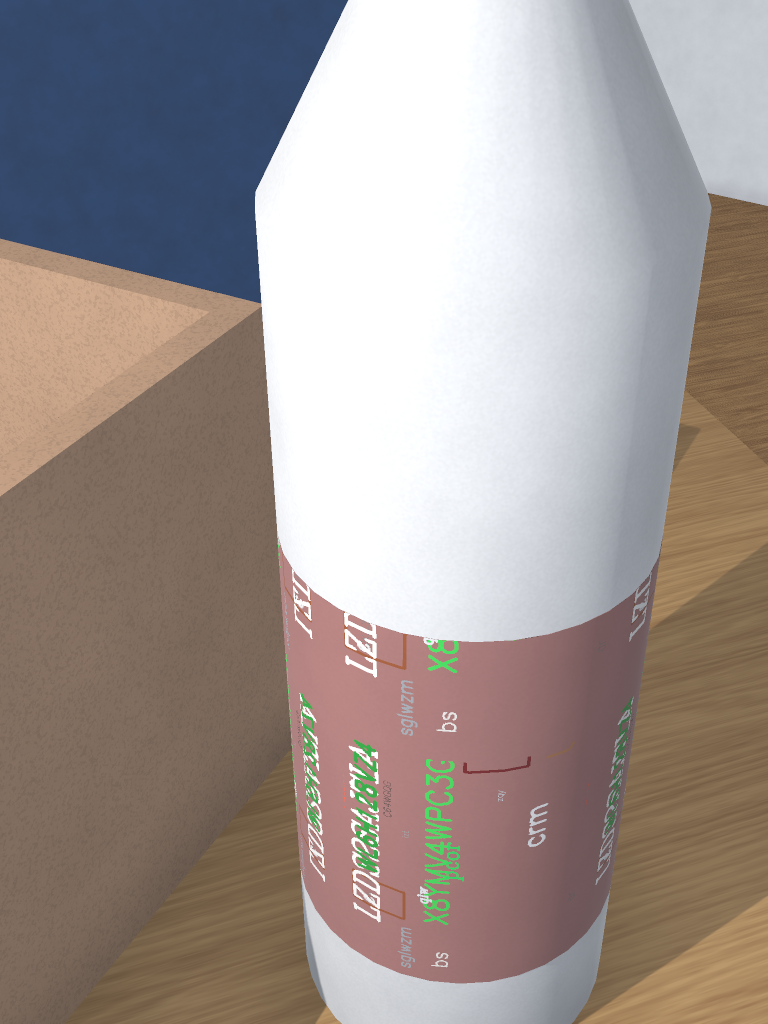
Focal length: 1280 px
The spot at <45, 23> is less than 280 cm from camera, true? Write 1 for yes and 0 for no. 1
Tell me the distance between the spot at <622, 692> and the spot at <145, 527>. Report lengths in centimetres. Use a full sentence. The segment joining the spot at <622, 692> and the spot at <145, 527> has a length of 12.7 cm.
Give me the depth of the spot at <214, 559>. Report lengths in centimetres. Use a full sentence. Relative to the camera, the spot at <214, 559> sits at a depth of 36.4 cm.
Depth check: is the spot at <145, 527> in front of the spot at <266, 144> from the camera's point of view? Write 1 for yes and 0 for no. 1
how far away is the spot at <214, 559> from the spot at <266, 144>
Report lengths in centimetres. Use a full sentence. The distance of the spot at <266, 144> from the spot at <214, 559> is about 210.2 cm.
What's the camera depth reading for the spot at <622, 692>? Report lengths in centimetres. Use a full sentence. The estimated depth of the spot at <622, 692> from the camera is 28.9 cm.
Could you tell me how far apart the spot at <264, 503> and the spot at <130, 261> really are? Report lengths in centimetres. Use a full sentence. The direct distance between the spot at <264, 503> and the spot at <130, 261> works out to 209.6 cm.
